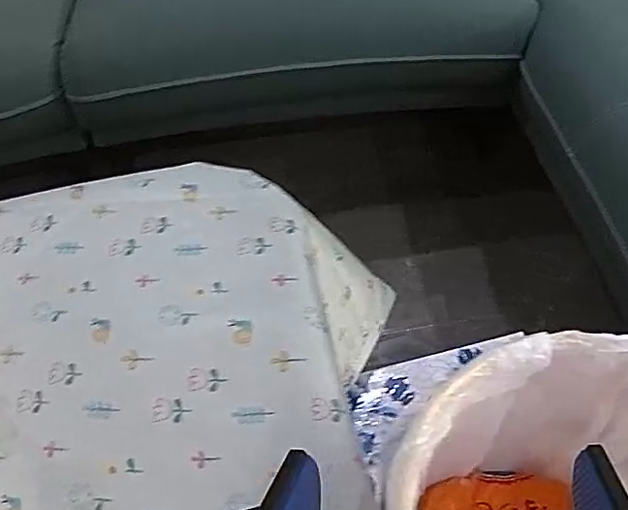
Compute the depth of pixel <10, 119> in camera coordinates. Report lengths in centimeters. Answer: 76.2 cm from the camera.
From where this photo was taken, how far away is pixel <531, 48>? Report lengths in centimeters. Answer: Roughly 81.9 cm.
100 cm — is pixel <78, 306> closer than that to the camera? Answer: Yes.
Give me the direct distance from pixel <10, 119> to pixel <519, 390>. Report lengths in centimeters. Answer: It comes to 75.3 cm.
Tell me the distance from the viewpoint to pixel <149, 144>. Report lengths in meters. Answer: That's 1.054 m.
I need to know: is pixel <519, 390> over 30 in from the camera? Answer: No.
